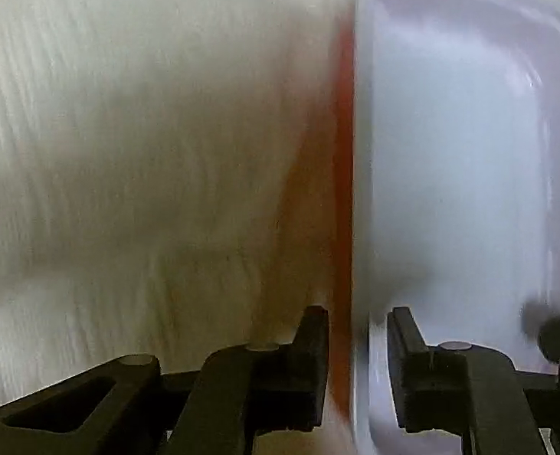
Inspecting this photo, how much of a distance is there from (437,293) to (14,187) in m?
0.141

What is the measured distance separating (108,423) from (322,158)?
0.142m

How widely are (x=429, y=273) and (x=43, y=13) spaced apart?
0.158 m

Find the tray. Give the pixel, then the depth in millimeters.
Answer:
[476, 168], 194 millimeters

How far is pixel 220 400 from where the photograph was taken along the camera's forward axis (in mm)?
83

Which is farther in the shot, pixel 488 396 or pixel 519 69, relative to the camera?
pixel 519 69

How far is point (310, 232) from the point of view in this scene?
197mm

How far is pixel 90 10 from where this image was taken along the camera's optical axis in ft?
0.589

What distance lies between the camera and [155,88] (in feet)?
0.604

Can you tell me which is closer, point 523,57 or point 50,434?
point 50,434

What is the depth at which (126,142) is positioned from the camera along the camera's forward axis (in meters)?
0.178

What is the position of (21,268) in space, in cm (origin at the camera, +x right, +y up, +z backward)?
(-7.9, -1.3, -16.1)

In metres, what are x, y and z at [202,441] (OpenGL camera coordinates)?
(-0.011, -0.029, -0.073)

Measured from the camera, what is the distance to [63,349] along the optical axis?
0.161 m

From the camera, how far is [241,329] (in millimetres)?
184

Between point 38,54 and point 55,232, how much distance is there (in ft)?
0.193

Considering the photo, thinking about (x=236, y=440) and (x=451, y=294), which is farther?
(x=451, y=294)

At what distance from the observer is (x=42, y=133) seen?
169 mm
